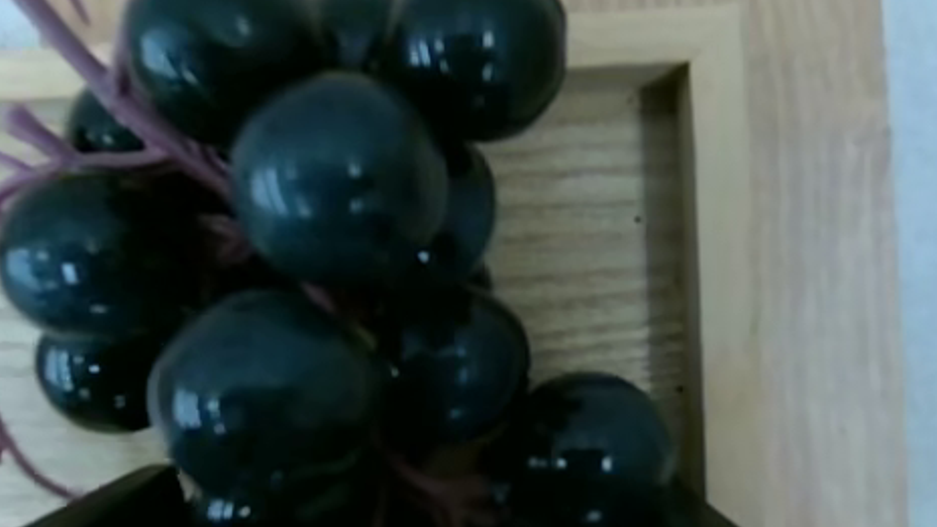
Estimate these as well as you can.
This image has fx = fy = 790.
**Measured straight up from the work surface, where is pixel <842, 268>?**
0.0 centimetres

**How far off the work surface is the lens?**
13.6 centimetres

